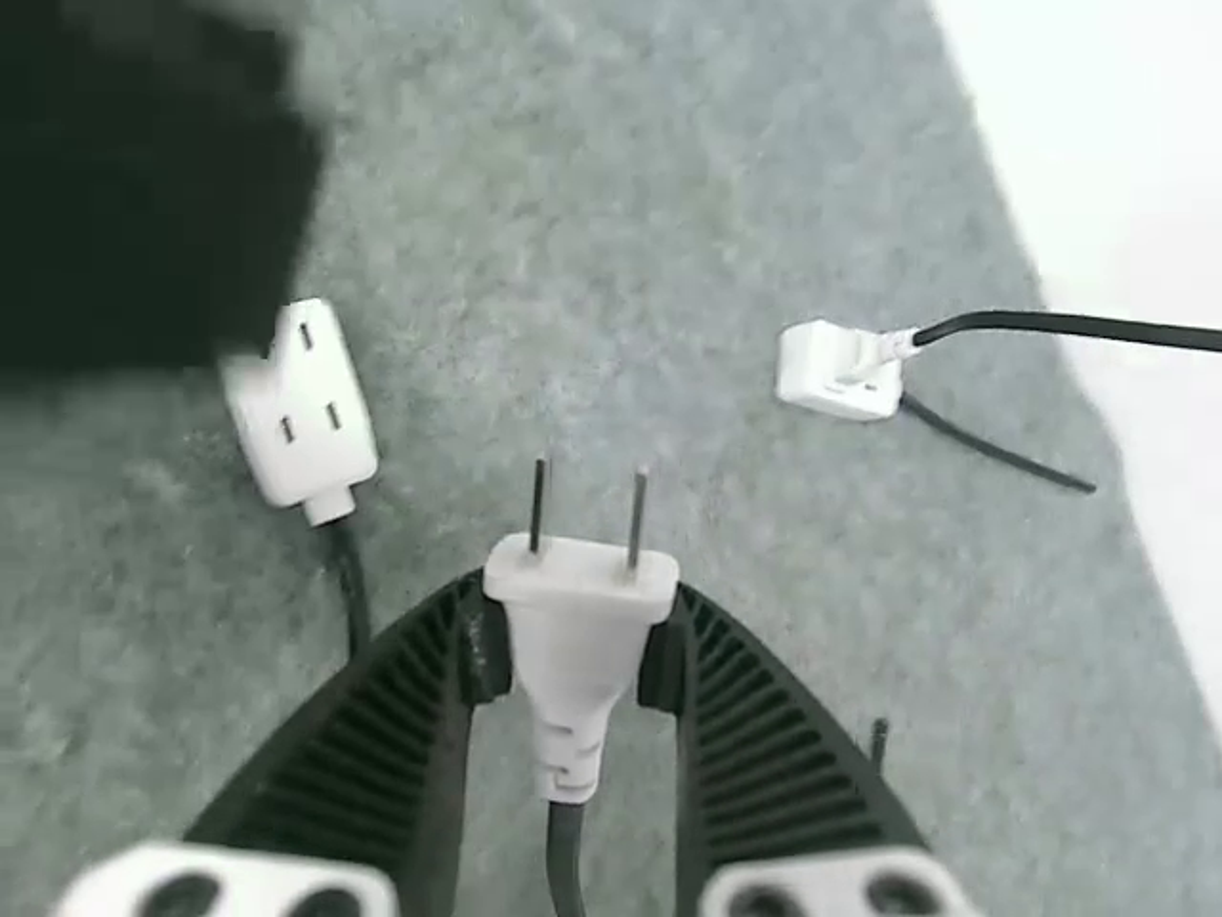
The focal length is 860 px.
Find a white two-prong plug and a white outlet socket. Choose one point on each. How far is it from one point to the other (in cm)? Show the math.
White two-prong plug: pixel (575, 598), depth ~ 11.4 cm
White outlet socket: pixel (296, 405), depth ~ 22.3 cm
Difference in the image plane ~ 8.5 cm
Depth difference = 22.3 - 11.4 = 10.9 cm
Distance = sqrt(difference in the image plane**2 + depth difference**2) = sqrt(8.5**2 + 10.9**2) = 13.8 cm
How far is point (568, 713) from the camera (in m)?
0.126
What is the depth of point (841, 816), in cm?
8.3
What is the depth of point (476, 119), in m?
0.279
